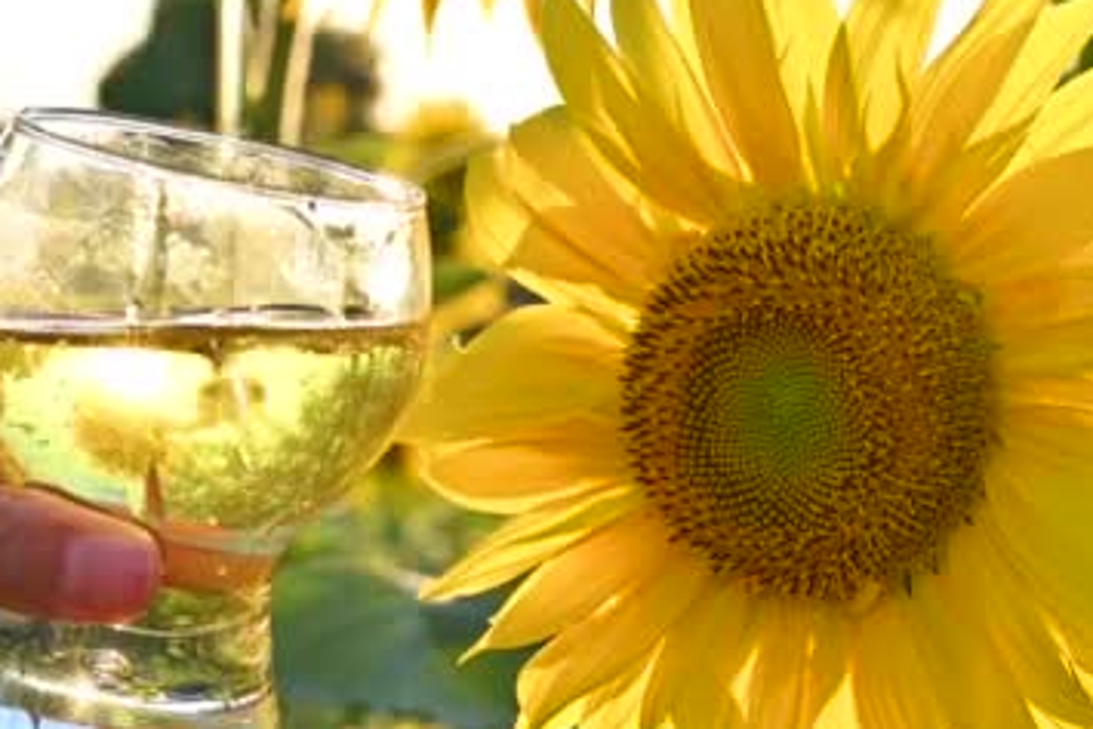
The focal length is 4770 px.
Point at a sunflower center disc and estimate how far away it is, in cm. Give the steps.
Pixel: (811, 401)
Edges: (777, 207), (845, 601)
Apparent size = √((845 - 777)² + (601 - 207)²) = 400 px
Real size ≈ 9.6 cm
Depth = focal length × real size / apparent size = 4770 × 9.6 / 400 = 114.5 cm
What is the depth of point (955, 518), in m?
1.147
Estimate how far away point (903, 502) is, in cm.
114.1
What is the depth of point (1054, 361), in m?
1.123
